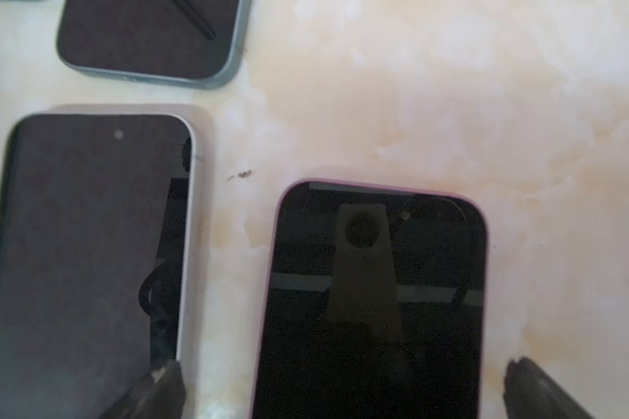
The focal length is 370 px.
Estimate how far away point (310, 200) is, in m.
0.13
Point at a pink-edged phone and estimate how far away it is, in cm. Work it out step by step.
Location: (371, 325)
Endpoints: (261, 339), (480, 352)
Span in pixels = sqrt((480 - 261)^2 + (352 - 339)^2) = 219 px
Actual span: about 7.0 cm
Distance from the camera = focal length * actual span / span in pixels = 370 * 7.0 / 219 = 11.8 cm
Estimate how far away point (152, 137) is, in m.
0.13
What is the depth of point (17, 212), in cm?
13.1
